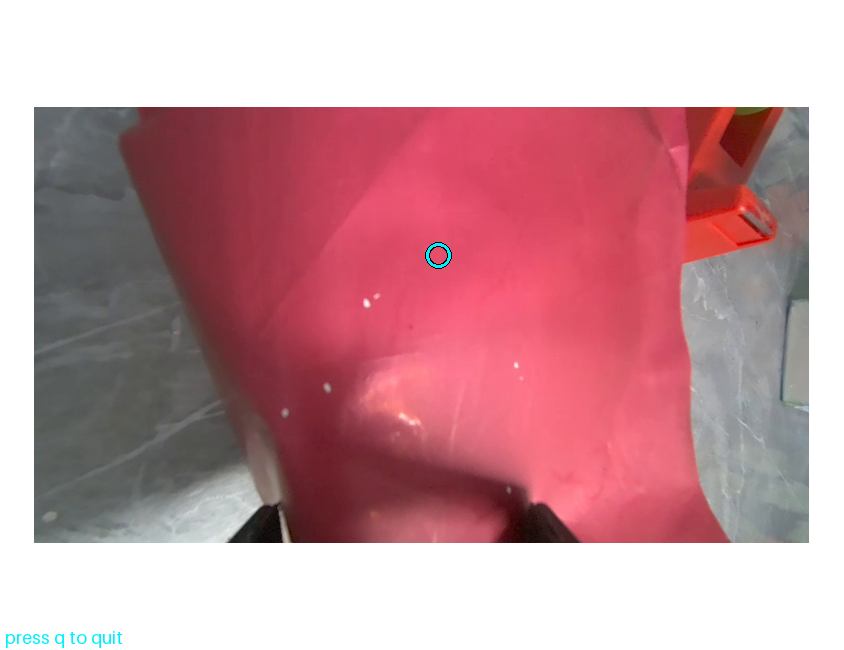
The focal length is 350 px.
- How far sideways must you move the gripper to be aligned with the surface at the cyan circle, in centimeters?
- Right 0.7 centimeters
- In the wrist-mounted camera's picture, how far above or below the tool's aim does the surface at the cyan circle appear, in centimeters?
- Up 6.9 centimeters
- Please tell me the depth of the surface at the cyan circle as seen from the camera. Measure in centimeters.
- 6.7 centimeters
